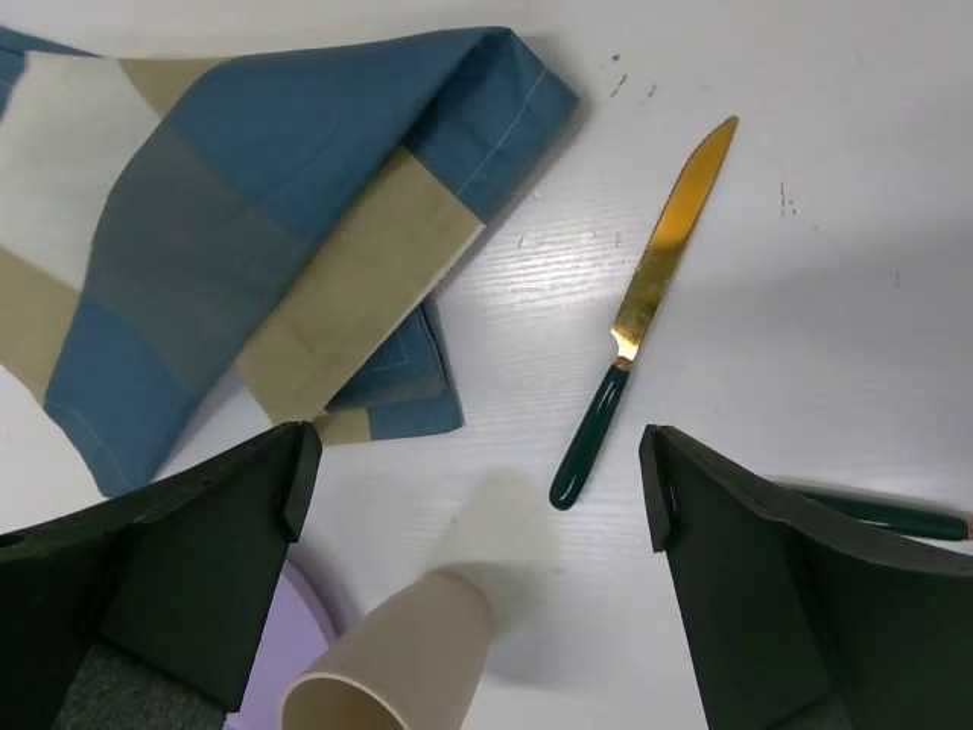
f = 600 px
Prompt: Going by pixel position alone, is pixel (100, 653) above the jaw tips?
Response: No.

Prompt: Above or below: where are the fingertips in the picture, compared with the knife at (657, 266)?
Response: In the picture, the fingertips are below the knife at (657, 266).

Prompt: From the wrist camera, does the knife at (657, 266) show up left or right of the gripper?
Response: Right, I think.

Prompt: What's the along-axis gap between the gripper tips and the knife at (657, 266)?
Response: Approx. 124 millimetres.

